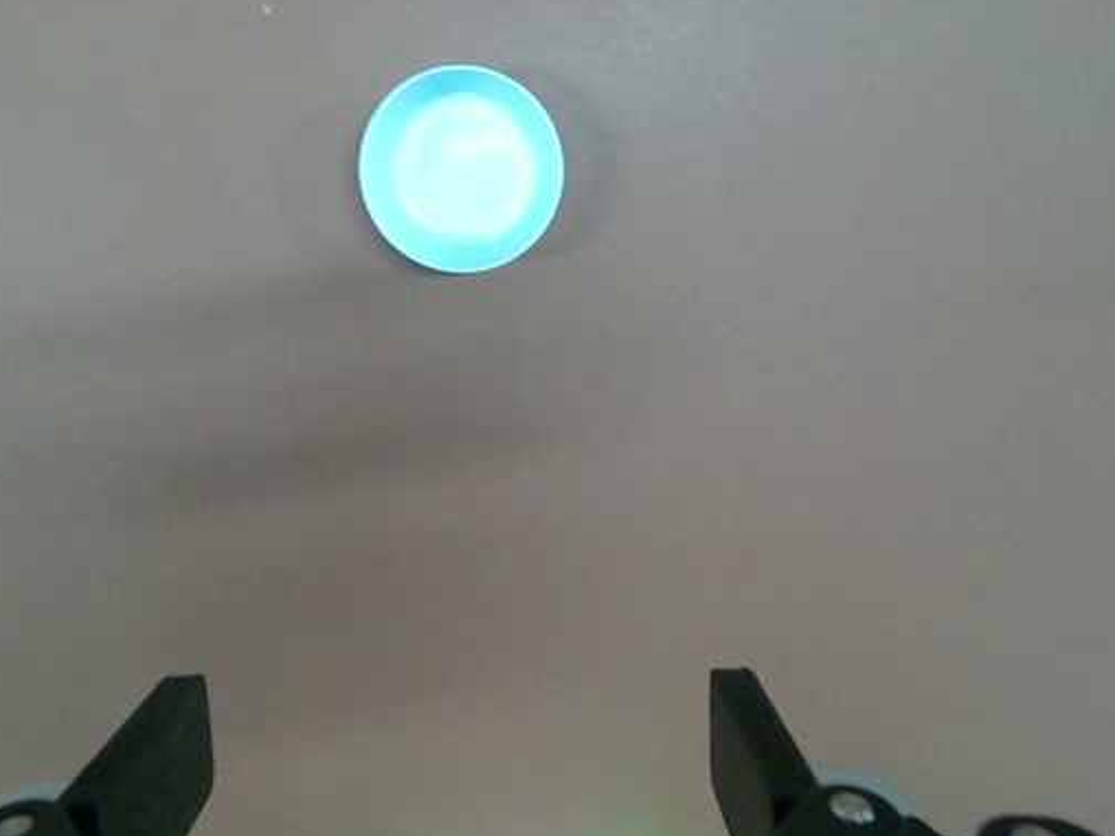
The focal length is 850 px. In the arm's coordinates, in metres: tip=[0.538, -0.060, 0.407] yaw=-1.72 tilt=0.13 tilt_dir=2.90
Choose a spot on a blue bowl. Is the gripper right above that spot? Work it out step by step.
Blue bowl: at (459, 148)
Where the gripper would land: (501, 312)
Gap right in the picture: about -0.024 m
Gap up in the picture: about 0.106 m
Picture right, in the arm's axes = (cos(yaw), sin(yaw)) = (cos(-1.72), sin(-1.72)) = (-0.149, -0.989)
Picture up, in the arm's axes = (-sin(yaw), cos(yaw)) = (0.989, -0.149)
Move = gap right * picture right + gap up * picture up = -0.024 * (-0.149, -0.989) + 0.106 * (0.989, -0.149) = (0.108, 0.008) m
New position = tip + move = (0.538, -0.060) + (0.108, 0.008) = (0.646, -0.052) m
Distance to move = sqrt(0.108^2 + 0.008^2) = 0.108 m
Lined up (within 0.02 m)? 0.108 >= 0.02, so no
